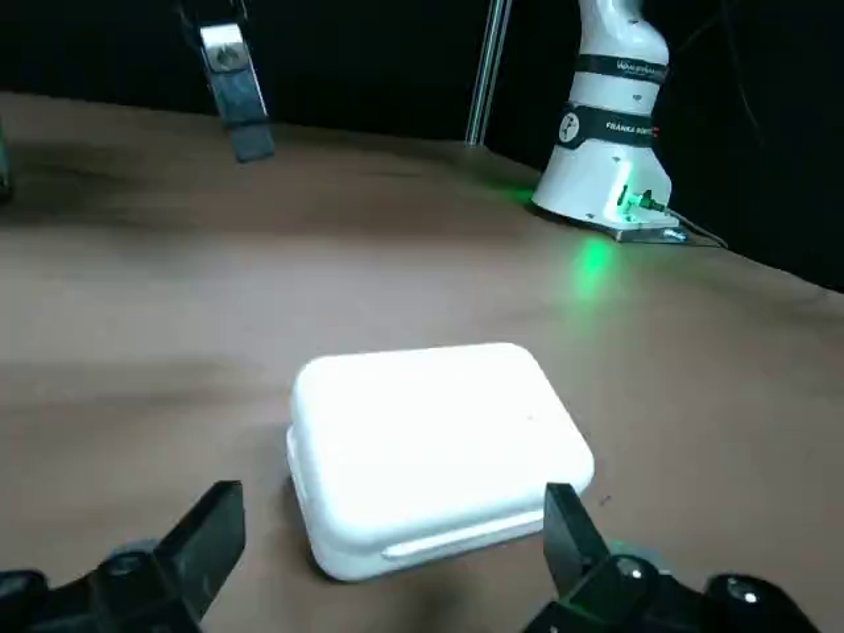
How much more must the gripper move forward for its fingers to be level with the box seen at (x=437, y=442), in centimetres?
2.5 cm
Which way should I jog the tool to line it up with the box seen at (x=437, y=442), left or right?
right
